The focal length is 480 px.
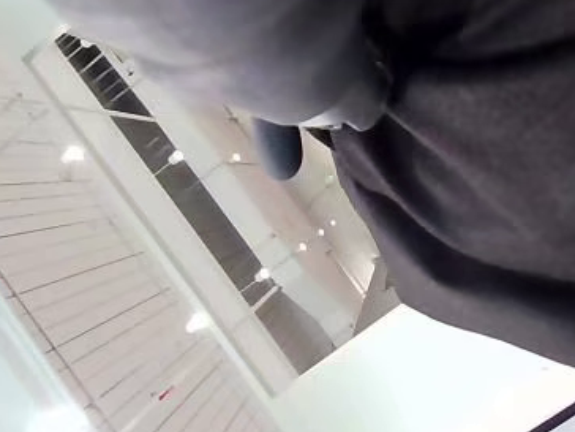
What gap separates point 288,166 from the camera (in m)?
0.112

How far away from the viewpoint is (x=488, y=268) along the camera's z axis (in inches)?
3.27

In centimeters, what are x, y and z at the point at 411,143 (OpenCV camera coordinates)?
(2.0, -1.2, 7.4)

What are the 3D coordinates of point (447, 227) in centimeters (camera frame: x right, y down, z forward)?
(2.7, 0.2, 7.9)

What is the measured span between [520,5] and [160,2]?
0.134 feet

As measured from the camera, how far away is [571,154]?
5.9 centimetres

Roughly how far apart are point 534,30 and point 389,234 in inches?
2.03

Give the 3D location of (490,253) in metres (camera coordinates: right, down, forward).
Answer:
(0.034, 0.006, 0.077)

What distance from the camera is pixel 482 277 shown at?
0.084m

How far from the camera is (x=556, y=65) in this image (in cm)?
5.4

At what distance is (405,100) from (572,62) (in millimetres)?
22

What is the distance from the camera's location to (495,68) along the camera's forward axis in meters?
0.057

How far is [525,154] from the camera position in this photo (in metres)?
0.062

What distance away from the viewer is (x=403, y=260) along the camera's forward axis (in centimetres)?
9.6

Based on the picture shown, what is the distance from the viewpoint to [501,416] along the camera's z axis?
511mm
